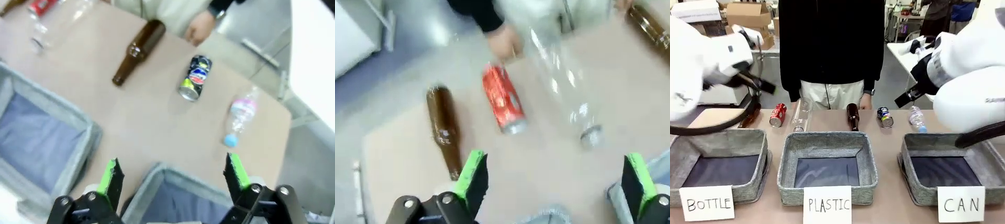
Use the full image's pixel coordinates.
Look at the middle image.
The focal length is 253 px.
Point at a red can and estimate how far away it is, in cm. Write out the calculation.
Location: (503, 99)
Edges: (488, 63), (516, 131)
Size in the image = √((516 - 488)² + (131 - 63)²) = 74 px
Physical size ≈ 14.5 cm
Depth = focal length × physical size / size in the image = 253 × 14.5 / 74 = 49.6 cm
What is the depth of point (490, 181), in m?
0.443
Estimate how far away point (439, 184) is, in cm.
45.3
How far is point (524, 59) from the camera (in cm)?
54.9
